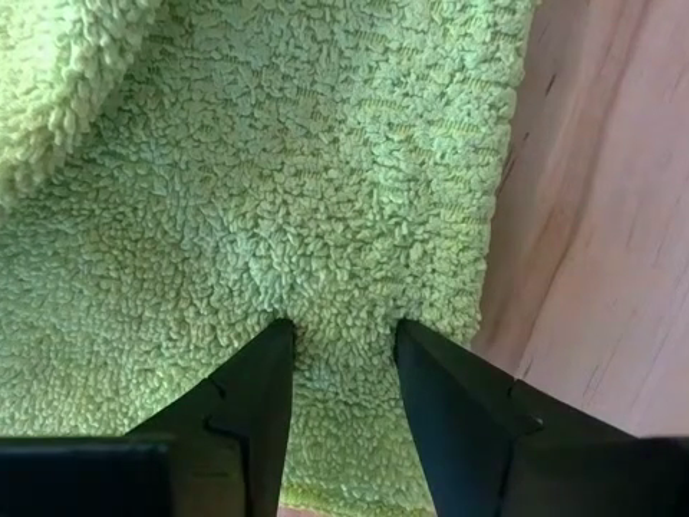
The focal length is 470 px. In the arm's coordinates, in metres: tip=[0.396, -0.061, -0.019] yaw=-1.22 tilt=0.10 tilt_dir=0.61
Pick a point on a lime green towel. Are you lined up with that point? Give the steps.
Lime green towel: pixel (152, 174)
Going straight down, the gripper lands at: (353, 343)
Gap right in the image ≈ -0.045 m
Gap up in the image ≈ 0.039 m
Image right, in the arm's axes = (cos(yaw), sin(yaw)) = (cos(-1.22), sin(-1.22)) = (0.344, -0.939)
Image up, in the arm's axes = (-sin(yaw), cos(yaw)) = (0.939, 0.344)
Move = gap right × image right + gap up × image up = -0.045 × (0.344, -0.939) + 0.039 × (0.939, 0.344) = (0.021, 0.056) m
New position = tip + move = (0.396, -0.061) + (0.021, 0.056) = (0.417, -0.005) m
Distance to move = √(0.021² + 0.056²) = 0.060 m
Lined up (within 0.02 m)? 0.060 ≥ 0.02, so no
